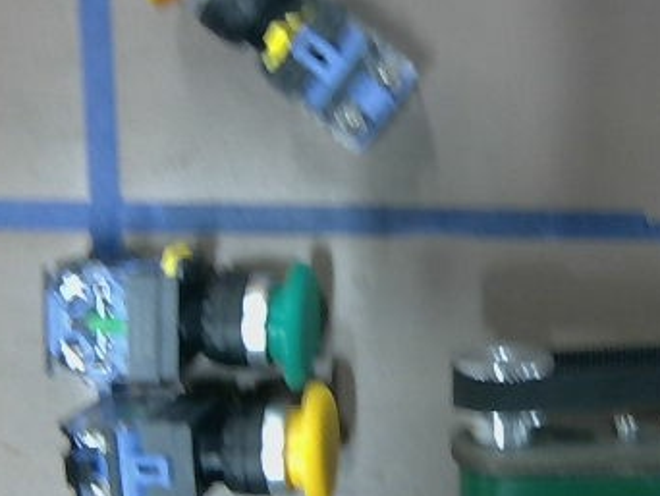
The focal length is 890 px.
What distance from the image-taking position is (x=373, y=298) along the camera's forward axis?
29.7 cm

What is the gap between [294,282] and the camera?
0.270 meters

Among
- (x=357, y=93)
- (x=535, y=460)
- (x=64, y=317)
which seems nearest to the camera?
(x=535, y=460)

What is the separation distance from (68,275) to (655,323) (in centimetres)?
18.6

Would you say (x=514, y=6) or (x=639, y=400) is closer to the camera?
(x=639, y=400)

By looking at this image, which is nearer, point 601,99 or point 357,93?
point 357,93

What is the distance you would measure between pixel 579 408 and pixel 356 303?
0.094m

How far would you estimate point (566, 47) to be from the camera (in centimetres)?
28.1

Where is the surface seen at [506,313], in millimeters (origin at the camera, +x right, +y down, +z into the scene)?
(59, 22, 293)

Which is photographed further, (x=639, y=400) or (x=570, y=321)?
(x=570, y=321)

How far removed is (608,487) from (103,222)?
17.9 cm

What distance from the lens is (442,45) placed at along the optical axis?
285 mm

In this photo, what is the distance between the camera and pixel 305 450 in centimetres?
26.4

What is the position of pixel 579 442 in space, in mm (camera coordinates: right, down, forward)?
(65, 51, 227)

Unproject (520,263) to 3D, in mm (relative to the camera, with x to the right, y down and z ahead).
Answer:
(63, 5, 291)

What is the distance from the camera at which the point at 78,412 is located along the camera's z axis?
0.289m

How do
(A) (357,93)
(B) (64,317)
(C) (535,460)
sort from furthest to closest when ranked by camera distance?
(B) (64,317) > (A) (357,93) > (C) (535,460)

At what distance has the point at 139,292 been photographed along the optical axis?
274 mm

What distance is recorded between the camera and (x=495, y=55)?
0.284m

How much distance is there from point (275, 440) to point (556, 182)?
12.1 centimetres

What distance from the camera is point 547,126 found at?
11.21 inches

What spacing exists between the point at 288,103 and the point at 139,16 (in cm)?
5.3

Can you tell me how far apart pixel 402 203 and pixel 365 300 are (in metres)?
0.034
